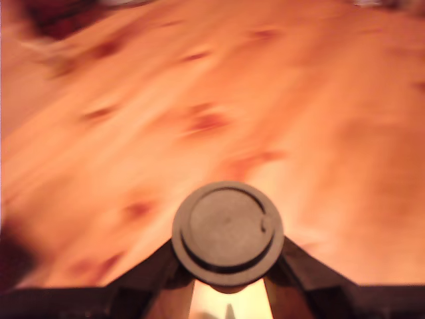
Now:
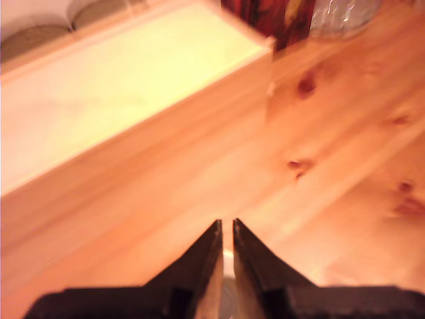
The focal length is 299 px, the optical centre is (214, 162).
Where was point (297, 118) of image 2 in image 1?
[101, 75]
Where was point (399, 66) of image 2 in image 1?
[198, 14]
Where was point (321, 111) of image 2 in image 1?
[124, 64]
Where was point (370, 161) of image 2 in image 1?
[169, 95]
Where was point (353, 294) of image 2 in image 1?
on the gripper
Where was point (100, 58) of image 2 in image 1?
out of view
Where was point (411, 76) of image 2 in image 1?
[208, 20]
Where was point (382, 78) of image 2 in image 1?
[182, 27]
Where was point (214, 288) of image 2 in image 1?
on the gripper
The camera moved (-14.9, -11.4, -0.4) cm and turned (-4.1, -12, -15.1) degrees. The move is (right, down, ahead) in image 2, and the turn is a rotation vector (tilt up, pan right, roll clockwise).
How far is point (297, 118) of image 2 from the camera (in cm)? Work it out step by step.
Match in image 1: (101, 75)
Lens distortion: small
With the camera's turn undone = (101, 75) rotated by (4.1, 12, 15.1) degrees = (194, 38)
Parallax in x = 194 - 297 = -103 px
Pixels from centre = 194 - 214 = -20 px
Depth = (focal length × move right - pixels from centre × move ahead) / parallax = (299 × (-14.9) - (-20) × (-0.4)) / (-103) = (-4455.1 - 8) / (-103) = -4463.1 / (-103) = 43.3 cm
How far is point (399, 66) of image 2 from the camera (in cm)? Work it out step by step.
Match in image 1: (198, 14)
Lens distortion: small
With the camera's turn undone = (198, 14) rotated by (4.1, 12, 15.1) degrees = (306, -8)
Parallax in x = 306 - 399 = -93 px
Pixels from centre = 306 - 214 = 92 px
Depth = (focal length × move right - pixels from centre × move ahead) / parallax = (299 × (-14.9) - 92 × (-0.4)) / (-93) = (-4455.1 - (-36.8)) / (-93) = -4418.3 / (-93) = 47.5 cm
